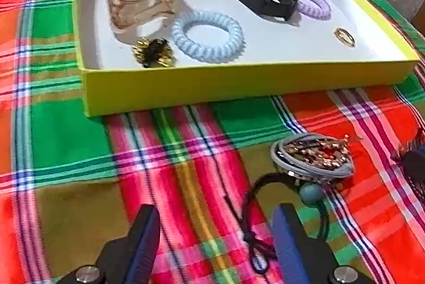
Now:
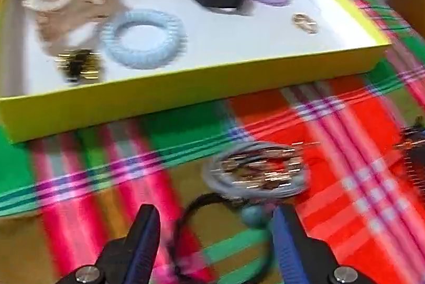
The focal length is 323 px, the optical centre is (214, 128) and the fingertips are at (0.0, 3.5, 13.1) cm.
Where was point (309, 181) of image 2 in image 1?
[354, 170]
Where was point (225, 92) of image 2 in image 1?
[282, 88]
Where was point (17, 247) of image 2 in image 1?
[92, 212]
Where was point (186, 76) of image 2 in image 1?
[248, 71]
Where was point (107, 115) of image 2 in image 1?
[182, 98]
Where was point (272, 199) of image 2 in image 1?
[328, 179]
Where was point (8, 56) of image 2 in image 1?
[85, 38]
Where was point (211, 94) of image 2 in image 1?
[268, 90]
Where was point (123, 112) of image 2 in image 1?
[196, 97]
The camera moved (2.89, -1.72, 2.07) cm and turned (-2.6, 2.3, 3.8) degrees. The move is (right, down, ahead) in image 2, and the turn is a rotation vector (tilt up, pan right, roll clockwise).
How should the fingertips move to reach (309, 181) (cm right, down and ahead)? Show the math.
Match in image 1: (354, 170)
Lens distortion: significant, but it mostly cancels in the depth
Corrected for the turn = (354, 170) rotated by (2.6, -2.3, -3.8) degrees = (340, 146)
Parallax in y = 146 - 181 = -35 px
Pixels from centre = 146 - 128 = 18 px
Depth = (focal length × move down - pixels from centre × move ahead) / parallax = (323 × (-1.72) - 18 × 2.07) / (-35) = (-555.56 - 37.26) / (-35) = -592.82 / (-35) = 16.9 cm
Right of the camera ≈ 5.2 cm
Down from the camera ≈ 2.9 cm
From the fingertips = (right, down, depth) - fingertips = (5.2, 2.9, 16.9) - (0.0, 3.5, 13.1) = (5.2, -0.6, 3.8) cm
Between the fingers? no
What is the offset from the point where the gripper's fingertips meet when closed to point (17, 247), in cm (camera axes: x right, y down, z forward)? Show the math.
Match in image 1: (92, 212)
Lens distortion: too large to triangulate
Depth by eye ≈ 11.8 cm
Right of the camera ≈ -8.9 cm
Down from the camera ≈ 5.3 cm
From the fingertips = (right, down, depth) - fingertips = (-8.9, 5.3, 11.8) - (0.0, 3.5, 13.1) = (-8.9, 1.8, -1.3) cm
Between the fingers? no
